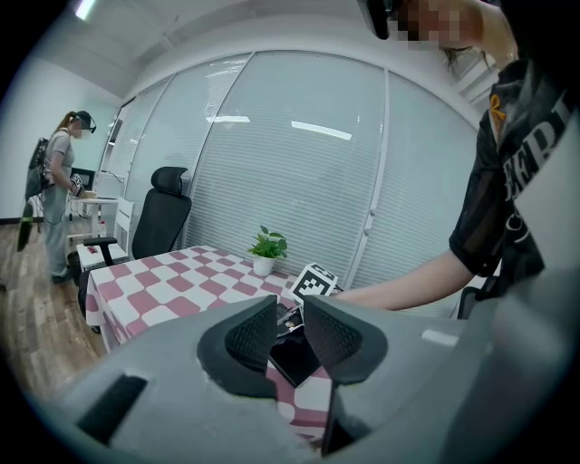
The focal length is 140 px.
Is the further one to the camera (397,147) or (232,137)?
(232,137)

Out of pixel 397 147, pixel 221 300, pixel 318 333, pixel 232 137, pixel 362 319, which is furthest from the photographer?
pixel 232 137

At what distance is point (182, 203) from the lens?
0.67 meters

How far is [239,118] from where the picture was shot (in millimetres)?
731

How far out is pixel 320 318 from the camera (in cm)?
8.7

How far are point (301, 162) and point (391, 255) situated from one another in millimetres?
726

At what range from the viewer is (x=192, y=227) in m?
0.82

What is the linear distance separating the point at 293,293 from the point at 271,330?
0.489ft

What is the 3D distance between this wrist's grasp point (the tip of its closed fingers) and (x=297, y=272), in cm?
66.1

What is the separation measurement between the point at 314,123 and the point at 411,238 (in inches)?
34.97

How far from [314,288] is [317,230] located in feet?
1.67

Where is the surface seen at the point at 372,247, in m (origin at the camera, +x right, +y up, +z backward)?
(0.446, -0.094, -0.680)

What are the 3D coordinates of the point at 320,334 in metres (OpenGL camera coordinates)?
(0.022, -0.077, -0.085)

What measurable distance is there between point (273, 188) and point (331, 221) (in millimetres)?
363

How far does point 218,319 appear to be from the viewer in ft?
0.21

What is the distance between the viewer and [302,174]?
71.0cm

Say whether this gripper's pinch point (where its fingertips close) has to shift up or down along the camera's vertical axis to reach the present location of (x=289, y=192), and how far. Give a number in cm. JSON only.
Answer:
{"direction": "up", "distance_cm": 26.1}

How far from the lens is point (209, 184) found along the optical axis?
30.91 inches

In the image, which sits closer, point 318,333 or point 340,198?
point 318,333

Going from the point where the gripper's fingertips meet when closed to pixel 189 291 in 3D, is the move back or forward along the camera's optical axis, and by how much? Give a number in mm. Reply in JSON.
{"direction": "forward", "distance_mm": 239}

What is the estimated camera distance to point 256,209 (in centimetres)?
75.5

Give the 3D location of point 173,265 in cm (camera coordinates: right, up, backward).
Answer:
(-46.1, -14.0, -43.6)

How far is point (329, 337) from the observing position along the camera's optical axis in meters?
0.08

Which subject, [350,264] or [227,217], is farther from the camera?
[227,217]

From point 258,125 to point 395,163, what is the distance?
2.804 feet

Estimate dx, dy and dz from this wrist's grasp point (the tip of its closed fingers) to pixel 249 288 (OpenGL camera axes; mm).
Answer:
(-161, -166, -373)

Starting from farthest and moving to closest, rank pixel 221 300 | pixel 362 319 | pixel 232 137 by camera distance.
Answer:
pixel 232 137 > pixel 221 300 > pixel 362 319
